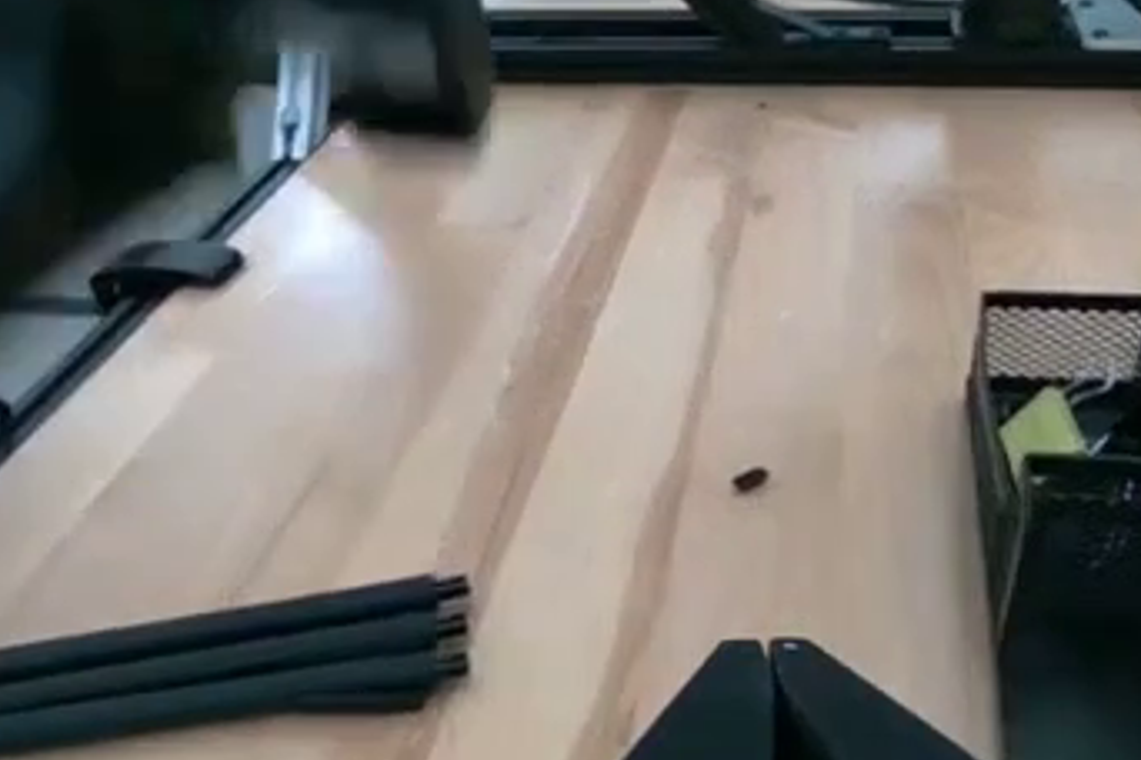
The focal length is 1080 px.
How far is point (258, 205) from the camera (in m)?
0.50
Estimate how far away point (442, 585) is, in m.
0.29
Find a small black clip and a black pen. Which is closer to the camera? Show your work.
Small black clip: pixel (158, 265), depth ≈ 44.1 cm
Black pen: pixel (365, 688), depth ≈ 27.0 cm
Depths: 27.0 < 44.1
Closer: black pen
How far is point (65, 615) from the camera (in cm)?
29.9
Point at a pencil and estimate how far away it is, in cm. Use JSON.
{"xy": [141, 641], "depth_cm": 28.2}
